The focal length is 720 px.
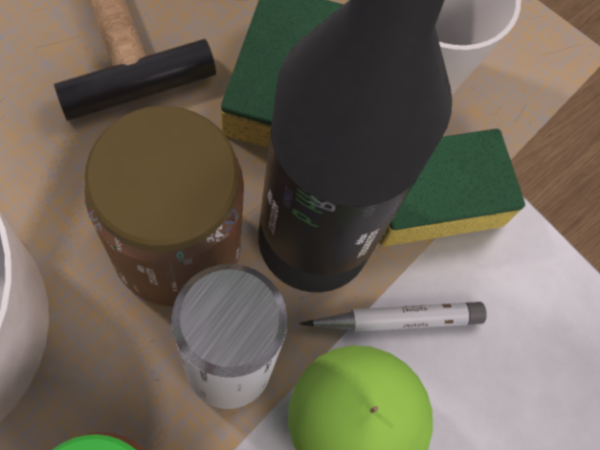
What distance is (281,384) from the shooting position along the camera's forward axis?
44.8cm

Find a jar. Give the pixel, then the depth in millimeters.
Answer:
(165, 199), 358 millimeters

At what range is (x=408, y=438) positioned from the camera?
1.238 feet

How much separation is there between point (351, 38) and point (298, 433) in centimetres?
22.2

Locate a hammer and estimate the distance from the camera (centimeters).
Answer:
(128, 61), 49.0 centimeters

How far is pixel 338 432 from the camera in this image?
1.224 ft

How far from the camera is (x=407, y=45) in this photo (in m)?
0.25

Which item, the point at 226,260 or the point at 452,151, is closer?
the point at 226,260

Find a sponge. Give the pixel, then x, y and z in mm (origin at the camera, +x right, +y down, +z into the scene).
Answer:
(459, 191), at (101, -22, 465)

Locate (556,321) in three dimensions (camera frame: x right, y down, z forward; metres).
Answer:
(0.167, 0.063, 0.481)

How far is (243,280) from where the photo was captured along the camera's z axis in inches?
13.01

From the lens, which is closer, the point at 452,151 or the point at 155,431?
the point at 155,431

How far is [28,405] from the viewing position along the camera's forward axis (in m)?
0.43

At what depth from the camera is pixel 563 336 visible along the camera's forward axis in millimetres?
478

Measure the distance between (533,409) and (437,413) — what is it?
0.06m

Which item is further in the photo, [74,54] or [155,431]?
[74,54]

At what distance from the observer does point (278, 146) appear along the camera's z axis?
0.33 m

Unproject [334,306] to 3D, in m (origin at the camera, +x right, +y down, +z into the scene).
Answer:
(0.022, 0.053, 0.469)

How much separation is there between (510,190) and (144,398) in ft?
0.87

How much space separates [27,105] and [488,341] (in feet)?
1.16

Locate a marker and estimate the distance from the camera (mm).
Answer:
(405, 317), 457 mm
